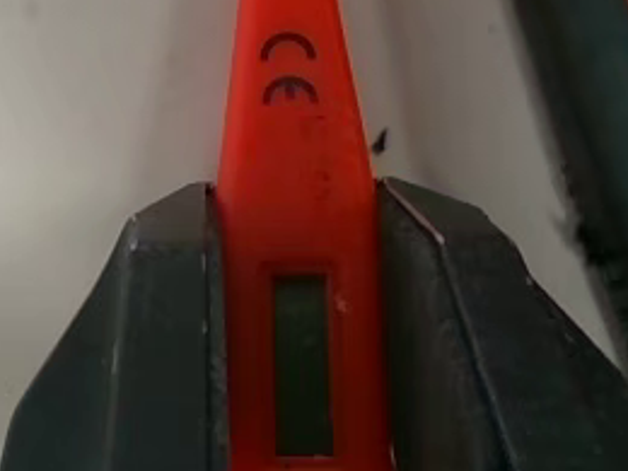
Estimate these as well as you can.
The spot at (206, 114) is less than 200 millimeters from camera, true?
yes

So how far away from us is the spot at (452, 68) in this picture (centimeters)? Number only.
10.1

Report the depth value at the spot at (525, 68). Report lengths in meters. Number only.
0.102

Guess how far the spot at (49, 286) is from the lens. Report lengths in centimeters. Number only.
9.6

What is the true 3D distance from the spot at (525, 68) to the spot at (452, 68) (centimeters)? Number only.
0.8

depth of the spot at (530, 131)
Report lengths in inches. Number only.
4.0

